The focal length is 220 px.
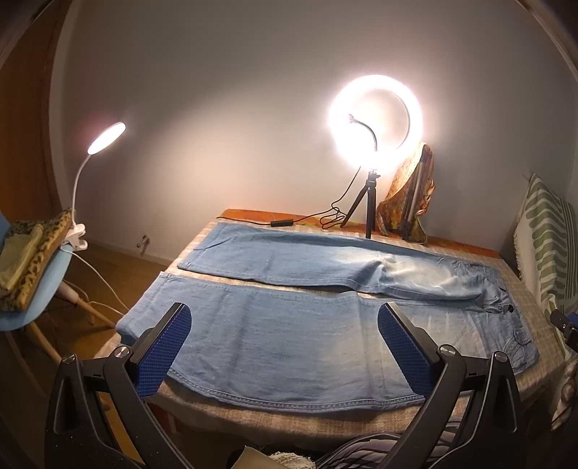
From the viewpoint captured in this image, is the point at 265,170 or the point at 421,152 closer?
the point at 421,152

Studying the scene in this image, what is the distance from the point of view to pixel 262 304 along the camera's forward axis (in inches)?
15.26

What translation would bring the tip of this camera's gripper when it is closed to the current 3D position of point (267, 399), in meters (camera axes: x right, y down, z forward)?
(-0.023, 0.176, 0.105)

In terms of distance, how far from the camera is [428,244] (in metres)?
0.616

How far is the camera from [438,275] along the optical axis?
478mm

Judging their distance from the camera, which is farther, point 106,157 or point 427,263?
point 106,157

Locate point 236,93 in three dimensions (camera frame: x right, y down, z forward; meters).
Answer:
(-0.155, -0.466, 0.580)

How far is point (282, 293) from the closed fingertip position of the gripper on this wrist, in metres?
0.292

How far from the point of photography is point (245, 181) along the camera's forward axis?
2.389 ft

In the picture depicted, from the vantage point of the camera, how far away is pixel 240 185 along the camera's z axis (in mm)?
738

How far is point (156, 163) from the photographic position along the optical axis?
74.4 centimetres

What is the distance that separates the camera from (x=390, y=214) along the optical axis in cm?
65.0

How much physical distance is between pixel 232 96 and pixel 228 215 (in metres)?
0.403

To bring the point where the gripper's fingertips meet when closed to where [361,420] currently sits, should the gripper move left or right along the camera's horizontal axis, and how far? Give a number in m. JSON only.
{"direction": "right", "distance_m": 0.102}

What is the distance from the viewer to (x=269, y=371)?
0.898 feet

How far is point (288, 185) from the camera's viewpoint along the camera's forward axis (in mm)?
710

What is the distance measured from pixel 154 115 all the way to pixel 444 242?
1.176 meters

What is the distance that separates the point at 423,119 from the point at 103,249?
1.668m

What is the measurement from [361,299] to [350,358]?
134 mm

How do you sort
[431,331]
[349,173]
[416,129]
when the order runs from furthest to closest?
[349,173] → [416,129] → [431,331]

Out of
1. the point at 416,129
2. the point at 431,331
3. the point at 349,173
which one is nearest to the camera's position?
the point at 431,331

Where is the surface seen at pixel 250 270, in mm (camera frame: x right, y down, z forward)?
(-74, 66, 469)

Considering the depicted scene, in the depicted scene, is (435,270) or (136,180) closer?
(435,270)

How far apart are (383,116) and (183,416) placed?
0.764m

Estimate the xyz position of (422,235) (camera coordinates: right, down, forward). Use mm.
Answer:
(437, -14, 609)

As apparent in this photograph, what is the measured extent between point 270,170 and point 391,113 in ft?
1.366

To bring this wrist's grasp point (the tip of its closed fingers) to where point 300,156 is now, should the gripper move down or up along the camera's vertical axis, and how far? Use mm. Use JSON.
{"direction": "up", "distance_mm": 294}
